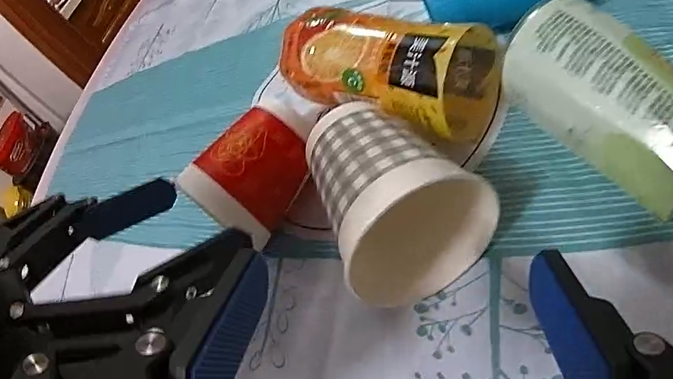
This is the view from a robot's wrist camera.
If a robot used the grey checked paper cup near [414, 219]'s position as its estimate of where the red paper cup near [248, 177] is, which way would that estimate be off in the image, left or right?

Right

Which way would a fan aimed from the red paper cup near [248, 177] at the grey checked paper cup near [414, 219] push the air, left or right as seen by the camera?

Right

